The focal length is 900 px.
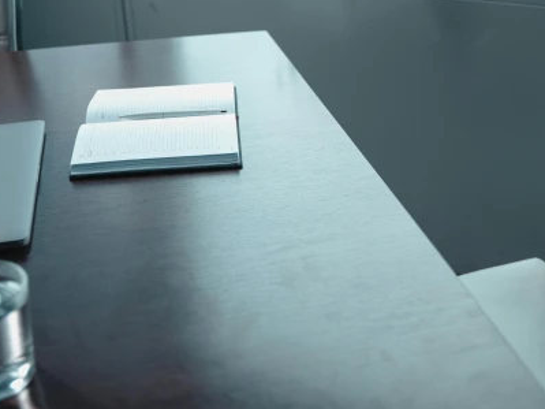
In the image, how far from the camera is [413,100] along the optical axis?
7.05 ft

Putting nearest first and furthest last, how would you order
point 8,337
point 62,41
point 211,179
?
point 8,337 → point 211,179 → point 62,41

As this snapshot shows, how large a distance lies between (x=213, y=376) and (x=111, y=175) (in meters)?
0.44

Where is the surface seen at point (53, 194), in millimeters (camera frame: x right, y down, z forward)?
(-252, -11, 1043)

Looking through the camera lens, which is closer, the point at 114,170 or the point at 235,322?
the point at 235,322

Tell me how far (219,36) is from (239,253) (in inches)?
34.5

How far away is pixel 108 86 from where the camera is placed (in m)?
1.42

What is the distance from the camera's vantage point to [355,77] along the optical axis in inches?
86.9

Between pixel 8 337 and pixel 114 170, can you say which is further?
pixel 114 170

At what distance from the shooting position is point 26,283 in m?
0.71

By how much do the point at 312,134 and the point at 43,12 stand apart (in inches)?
70.5

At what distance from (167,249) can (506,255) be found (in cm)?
142

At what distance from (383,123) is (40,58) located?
93 cm

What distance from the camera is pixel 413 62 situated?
2107 mm

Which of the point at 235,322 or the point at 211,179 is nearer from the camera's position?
the point at 235,322

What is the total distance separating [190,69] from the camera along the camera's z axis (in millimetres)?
1492

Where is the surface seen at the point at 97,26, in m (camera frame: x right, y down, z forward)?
(-0.52, -0.53, 2.66)

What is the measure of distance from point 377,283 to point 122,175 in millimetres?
400

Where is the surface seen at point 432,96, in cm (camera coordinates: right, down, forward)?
(38, -26, 211)

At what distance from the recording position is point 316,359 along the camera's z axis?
725 mm

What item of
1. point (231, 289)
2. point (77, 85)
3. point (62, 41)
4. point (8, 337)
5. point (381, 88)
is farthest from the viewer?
point (62, 41)

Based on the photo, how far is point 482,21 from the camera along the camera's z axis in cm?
197

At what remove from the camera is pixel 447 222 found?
2229 millimetres
